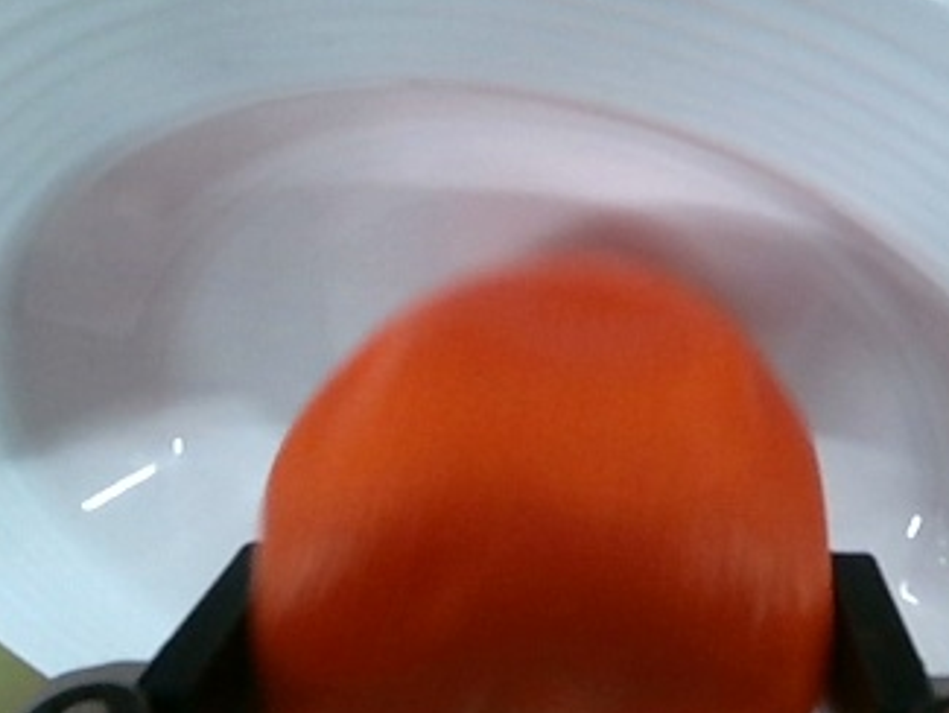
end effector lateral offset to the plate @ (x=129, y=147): left: 2 in
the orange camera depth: 5 in
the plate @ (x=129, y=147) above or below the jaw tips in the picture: above
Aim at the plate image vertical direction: up
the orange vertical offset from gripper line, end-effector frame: up: 1 in
